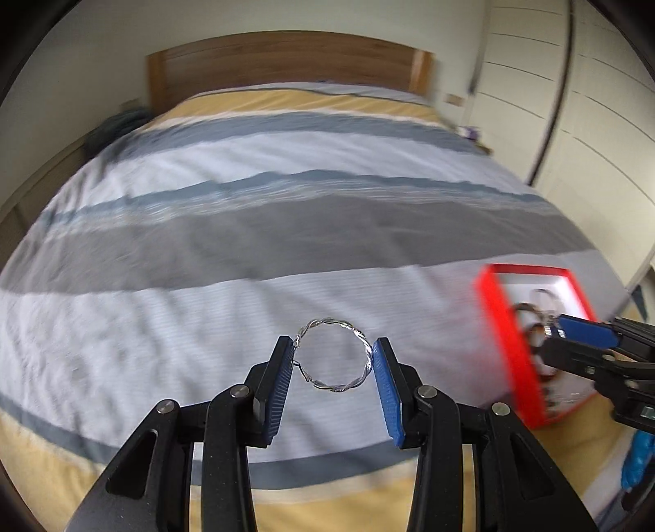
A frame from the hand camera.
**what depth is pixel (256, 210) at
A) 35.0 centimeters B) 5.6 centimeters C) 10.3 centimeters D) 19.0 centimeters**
A

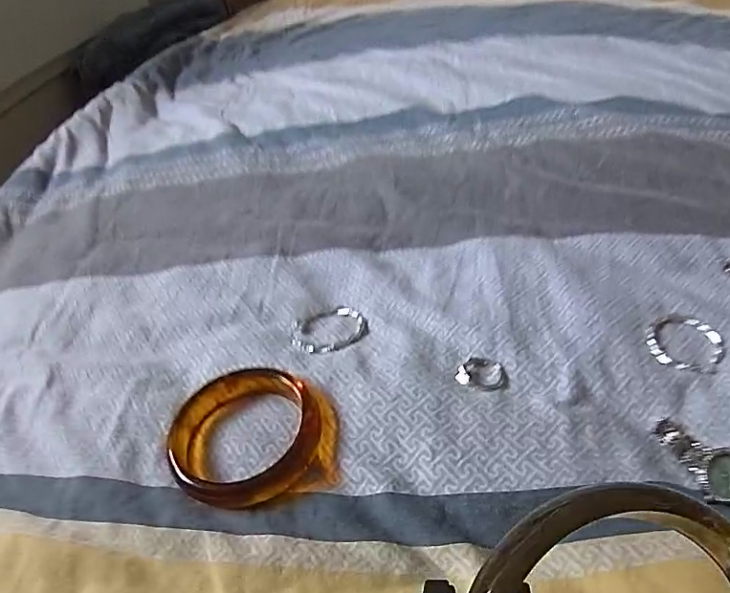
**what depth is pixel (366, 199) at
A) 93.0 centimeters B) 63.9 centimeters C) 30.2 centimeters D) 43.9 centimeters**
D

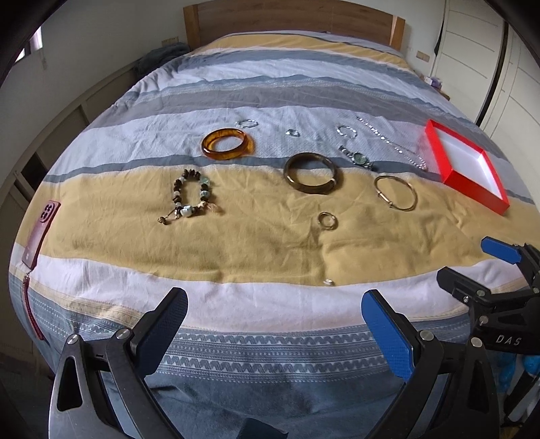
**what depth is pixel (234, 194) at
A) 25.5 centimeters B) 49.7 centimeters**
A

